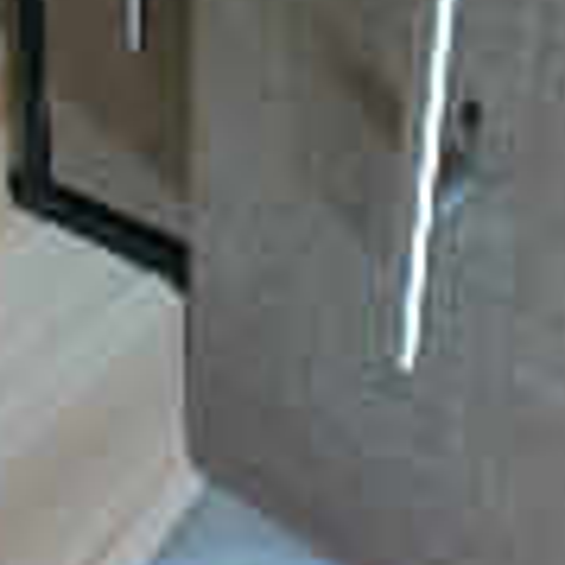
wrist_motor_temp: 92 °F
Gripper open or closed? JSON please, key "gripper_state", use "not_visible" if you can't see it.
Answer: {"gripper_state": "not_visible"}
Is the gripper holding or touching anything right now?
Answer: No gripper is visible in this view, so I can't tell whether it's holding or touching anything.
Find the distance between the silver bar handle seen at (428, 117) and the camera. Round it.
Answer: 0.21 m
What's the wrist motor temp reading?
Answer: The wrist motor temperature reads 92 °F.
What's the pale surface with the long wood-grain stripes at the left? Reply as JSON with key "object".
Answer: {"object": "light wood floor"}
